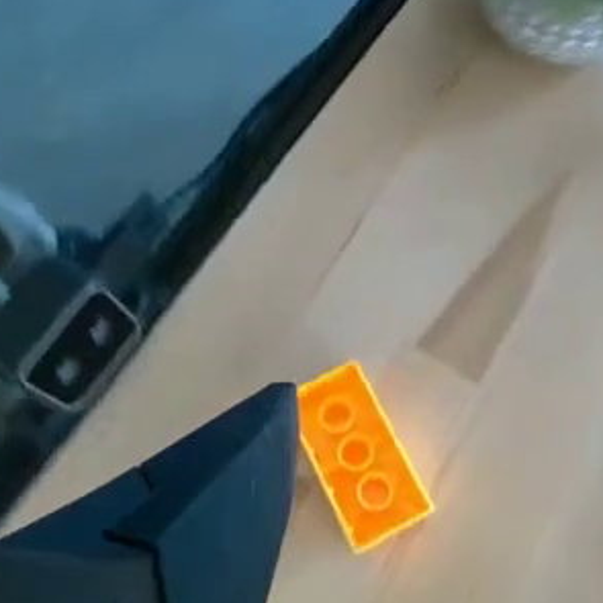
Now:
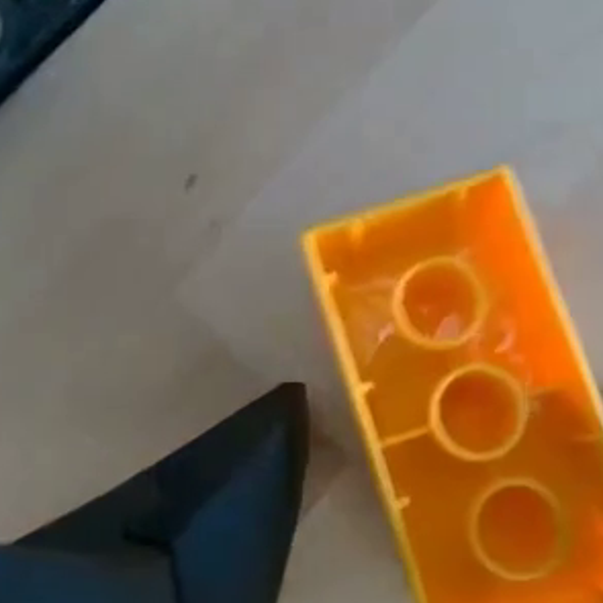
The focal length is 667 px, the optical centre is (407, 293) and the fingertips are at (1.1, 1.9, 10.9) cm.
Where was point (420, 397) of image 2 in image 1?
[333, 450]
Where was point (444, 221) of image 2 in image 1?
[336, 383]
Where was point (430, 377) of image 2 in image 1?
[336, 442]
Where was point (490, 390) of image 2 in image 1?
[359, 445]
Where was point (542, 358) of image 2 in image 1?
[376, 433]
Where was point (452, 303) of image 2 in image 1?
[342, 414]
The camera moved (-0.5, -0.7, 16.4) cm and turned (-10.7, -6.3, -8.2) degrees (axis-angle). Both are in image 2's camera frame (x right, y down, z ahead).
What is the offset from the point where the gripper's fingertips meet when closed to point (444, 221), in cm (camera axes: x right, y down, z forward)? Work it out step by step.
In image 1: (336, 383)
Lens distortion: small, but the point shifts too little to triangulate reliably
Estimated depth: about 9.4 cm
Right of the camera = (x - centre x) * depth / focal length = (444 - 407) * 9.4 / 667 = 0.5 cm
Down from the camera = (y - centre y) * depth / focal length = (221 - 293) * 9.4 / 667 = -1.0 cm
From the fingertips = (right, down, depth) - fingertips = (0.5, -1.0, 9.4) - (1.1, 1.9, 10.9) = (-0.6, -2.9, -1.5) cm
Between the fingers? no
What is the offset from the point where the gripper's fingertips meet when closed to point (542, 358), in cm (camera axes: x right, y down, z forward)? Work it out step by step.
In image 1: (376, 433)
Lens distortion: small
With the camera's turn undone = (376, 433) rotated by (10.7, 6.3, 8.2) degrees = (439, 306)
Disparity in x = 439 - 542 = -103 px
Pixels from centre = 439 - 407 = 32 px
Depth = (focal length * move right - pixels from centre * move ahead) / disparity = (667 * (-0.5) - 32 * 16.4) / (-103) = (-333.5 - 524.8) / (-103) = -858.3 / (-103) = 8.3 cm
Right of the camera = (x - centre x) * depth / focal length = (542 - 407) * 8.3 / 667 = 1.7 cm
Down from the camera = (y - centre y) * depth / focal length = (358 - 293) * 8.3 / 667 = 0.8 cm
From the fingertips = (right, down, depth) - fingertips = (1.7, 0.8, 8.3) - (1.1, 1.9, 10.9) = (0.6, -1.1, -2.6) cm
Between the fingers? no
